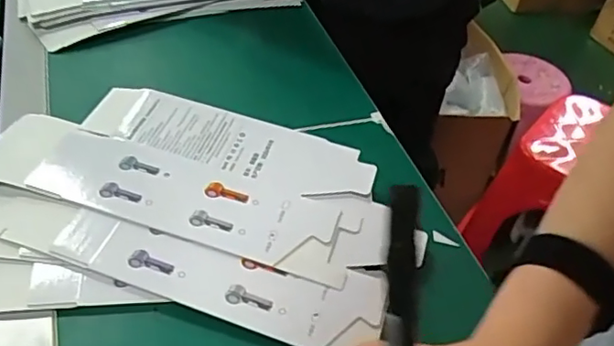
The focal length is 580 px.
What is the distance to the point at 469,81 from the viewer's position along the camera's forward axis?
1508mm

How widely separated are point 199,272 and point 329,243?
0.095 metres

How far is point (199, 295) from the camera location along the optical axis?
1.239ft

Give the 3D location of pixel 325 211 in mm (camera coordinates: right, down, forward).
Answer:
(14, 29, 436)

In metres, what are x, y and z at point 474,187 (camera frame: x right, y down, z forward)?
(0.385, 0.033, 1.344)

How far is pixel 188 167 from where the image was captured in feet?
1.474

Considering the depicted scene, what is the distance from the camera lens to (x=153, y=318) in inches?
14.76

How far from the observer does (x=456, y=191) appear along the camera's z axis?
4.404ft

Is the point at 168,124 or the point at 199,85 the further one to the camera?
the point at 199,85

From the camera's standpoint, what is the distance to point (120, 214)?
0.412 m

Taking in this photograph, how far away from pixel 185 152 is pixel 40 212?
11.6 centimetres

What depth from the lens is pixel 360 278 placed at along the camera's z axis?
1.326ft

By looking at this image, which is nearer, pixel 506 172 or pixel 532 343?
pixel 532 343

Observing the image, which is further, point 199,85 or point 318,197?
point 199,85

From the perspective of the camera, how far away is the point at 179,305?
1.233 feet

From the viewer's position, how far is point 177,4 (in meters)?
0.645

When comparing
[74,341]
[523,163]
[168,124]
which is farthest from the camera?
[523,163]

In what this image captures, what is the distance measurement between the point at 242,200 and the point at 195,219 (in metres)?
0.039

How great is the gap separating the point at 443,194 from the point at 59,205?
1053 millimetres

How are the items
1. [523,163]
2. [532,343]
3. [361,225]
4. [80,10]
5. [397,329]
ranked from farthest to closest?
1. [523,163]
2. [80,10]
3. [361,225]
4. [532,343]
5. [397,329]

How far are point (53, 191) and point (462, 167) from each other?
1035mm

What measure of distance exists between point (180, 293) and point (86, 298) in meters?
0.061

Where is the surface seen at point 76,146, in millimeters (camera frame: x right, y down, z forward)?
(-182, -21, 453)
